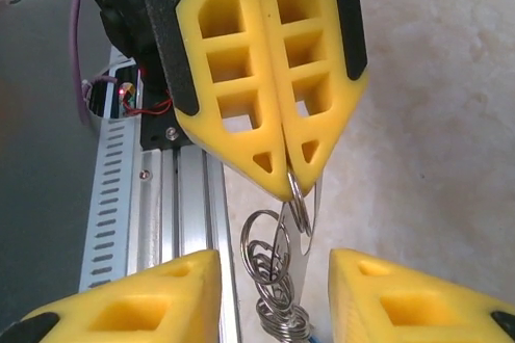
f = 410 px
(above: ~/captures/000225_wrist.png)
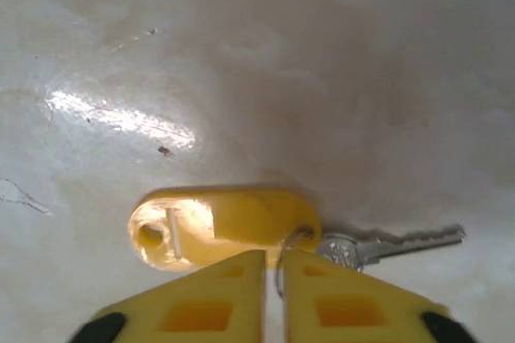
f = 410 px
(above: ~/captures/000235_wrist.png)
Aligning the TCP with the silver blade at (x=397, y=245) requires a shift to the right.
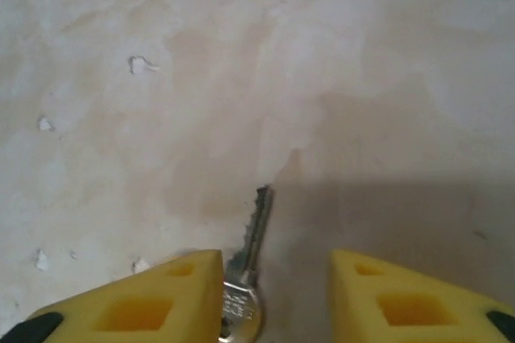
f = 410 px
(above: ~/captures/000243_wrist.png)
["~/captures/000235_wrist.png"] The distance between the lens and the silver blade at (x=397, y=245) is 10.6 cm.
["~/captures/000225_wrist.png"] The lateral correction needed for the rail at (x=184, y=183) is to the left.
